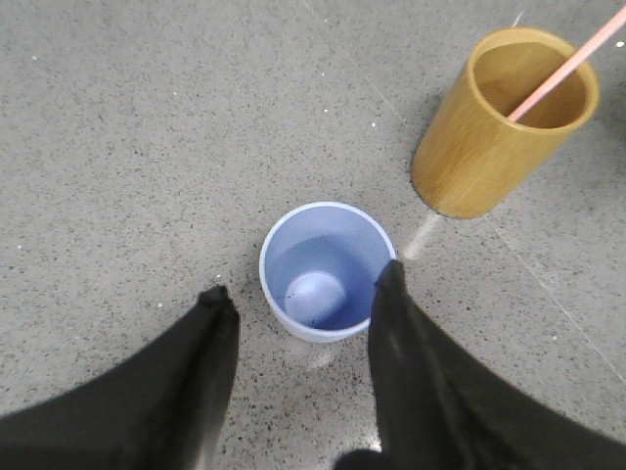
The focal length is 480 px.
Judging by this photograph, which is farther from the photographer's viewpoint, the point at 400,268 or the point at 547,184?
the point at 547,184

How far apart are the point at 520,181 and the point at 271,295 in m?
0.20

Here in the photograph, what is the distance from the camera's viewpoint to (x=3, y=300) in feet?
1.16

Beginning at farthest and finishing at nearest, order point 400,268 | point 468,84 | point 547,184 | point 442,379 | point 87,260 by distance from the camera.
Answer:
point 547,184, point 87,260, point 468,84, point 400,268, point 442,379

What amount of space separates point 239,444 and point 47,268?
0.632ft

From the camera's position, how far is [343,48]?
0.46m

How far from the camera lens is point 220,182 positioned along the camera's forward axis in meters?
0.40

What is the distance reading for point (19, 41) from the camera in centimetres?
44.1

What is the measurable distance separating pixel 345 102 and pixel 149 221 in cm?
20.1

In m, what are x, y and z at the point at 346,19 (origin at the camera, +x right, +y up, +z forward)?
(0.032, 0.191, 0.476)

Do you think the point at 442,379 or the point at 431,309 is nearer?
the point at 442,379

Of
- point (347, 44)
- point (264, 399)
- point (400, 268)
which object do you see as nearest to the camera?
point (400, 268)

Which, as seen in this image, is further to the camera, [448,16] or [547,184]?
[448,16]

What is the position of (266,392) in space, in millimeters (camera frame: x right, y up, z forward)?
(-33, -126, 340)

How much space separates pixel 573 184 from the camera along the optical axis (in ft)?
1.38

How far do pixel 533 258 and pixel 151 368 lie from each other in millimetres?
372

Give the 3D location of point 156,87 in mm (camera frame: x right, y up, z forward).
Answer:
(-141, 112, 432)

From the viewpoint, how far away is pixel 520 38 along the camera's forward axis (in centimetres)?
30.9

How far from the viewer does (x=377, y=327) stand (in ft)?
0.40

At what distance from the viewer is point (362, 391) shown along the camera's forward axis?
344 millimetres

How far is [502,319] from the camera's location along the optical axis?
1.214 feet

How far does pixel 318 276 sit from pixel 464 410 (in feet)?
0.98

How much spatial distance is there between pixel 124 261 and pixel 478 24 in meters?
0.40
